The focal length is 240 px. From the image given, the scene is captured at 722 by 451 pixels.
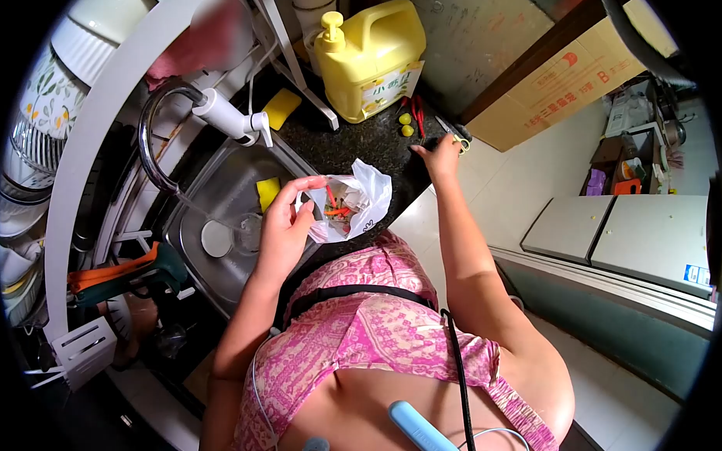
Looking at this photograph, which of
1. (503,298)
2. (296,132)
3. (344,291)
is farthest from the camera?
(296,132)

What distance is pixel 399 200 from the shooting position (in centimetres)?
55.7

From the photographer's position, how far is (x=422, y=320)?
0.231 metres

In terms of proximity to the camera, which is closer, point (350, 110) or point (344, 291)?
point (344, 291)

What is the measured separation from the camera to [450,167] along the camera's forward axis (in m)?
0.445

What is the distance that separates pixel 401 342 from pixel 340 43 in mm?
393

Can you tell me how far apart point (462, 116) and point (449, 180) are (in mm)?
213

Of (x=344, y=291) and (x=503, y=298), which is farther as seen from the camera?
(x=344, y=291)

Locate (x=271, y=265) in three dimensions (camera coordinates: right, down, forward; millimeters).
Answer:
(-107, 48, 271)

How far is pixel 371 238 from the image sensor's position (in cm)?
56.1

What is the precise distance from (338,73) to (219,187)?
501 millimetres

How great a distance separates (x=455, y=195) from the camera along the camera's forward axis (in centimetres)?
41.1

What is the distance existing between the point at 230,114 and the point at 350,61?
26.4cm

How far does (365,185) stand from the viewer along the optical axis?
0.406 metres

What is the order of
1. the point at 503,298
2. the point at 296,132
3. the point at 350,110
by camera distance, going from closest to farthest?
the point at 503,298, the point at 350,110, the point at 296,132

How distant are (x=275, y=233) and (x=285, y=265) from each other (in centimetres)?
4.1

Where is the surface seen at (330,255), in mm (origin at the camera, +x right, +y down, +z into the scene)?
(-70, 69, 550)

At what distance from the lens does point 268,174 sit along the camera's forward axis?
721 mm

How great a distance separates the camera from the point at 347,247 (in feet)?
1.816

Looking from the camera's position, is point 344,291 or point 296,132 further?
point 296,132

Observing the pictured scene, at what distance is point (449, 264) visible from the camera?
15.23 inches

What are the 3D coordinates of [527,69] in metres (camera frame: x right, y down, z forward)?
(0.259, -0.247, 0.243)

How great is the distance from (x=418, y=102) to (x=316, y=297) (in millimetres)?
501
